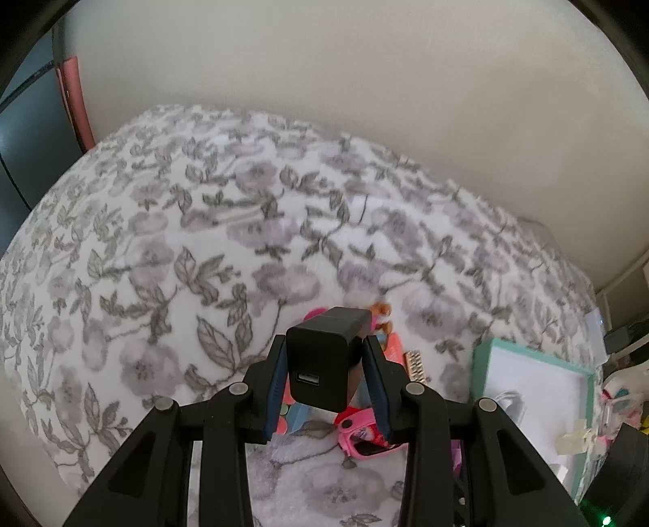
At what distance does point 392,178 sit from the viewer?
14.25 inches

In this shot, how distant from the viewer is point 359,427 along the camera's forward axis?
15.8 centimetres

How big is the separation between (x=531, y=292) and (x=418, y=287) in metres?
0.231

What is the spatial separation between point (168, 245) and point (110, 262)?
0.095 meters

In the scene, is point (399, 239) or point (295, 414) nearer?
point (295, 414)

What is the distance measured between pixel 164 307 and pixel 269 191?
196mm

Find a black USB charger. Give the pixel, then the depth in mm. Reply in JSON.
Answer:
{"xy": [325, 357], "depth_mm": 104}

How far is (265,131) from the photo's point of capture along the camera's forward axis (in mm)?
395

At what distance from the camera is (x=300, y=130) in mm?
407

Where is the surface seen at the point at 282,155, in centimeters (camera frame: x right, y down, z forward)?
(-6.4, -19.7, 36.0)

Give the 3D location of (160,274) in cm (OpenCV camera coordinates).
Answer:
(-17.9, -0.5, 23.3)

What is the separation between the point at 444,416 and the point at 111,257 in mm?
357

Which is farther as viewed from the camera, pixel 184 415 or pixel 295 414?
pixel 295 414

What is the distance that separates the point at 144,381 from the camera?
0.177 m

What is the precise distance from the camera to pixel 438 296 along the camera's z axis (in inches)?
9.83

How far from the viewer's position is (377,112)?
0.384 m

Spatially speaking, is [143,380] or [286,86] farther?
[286,86]

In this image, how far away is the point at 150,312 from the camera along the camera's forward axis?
0.211 metres
